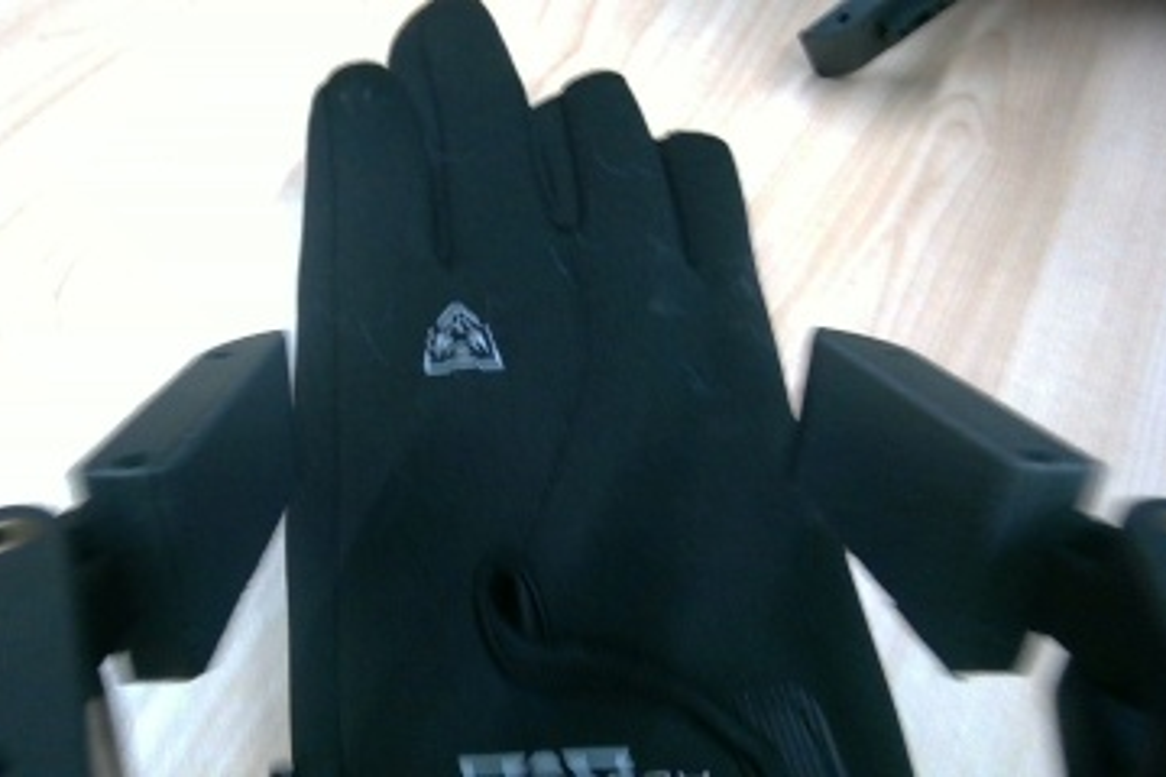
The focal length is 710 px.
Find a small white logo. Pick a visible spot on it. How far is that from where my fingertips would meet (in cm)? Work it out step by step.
Where the fingertips would meet: pixel (533, 358), depth ≈ 10.8 cm
Small white logo: pixel (461, 348), depth ≈ 15.5 cm
Ahead = object depth − fingertip depth = 15.5 − 10.8 = 4.7 cm
Right of the fingertips ≈ -1.4 cm
Down from the fingertips ≈ -0.4 cm
Straight-line distance = √(ahead² + right² + down²) = √(4.7² + (-1.4)² + (-0.4)²) = 4.9 cm
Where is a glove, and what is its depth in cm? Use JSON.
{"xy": [574, 607], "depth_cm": 12.3}
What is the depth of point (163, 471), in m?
0.070
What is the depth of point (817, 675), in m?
0.118
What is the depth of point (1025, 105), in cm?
22.3
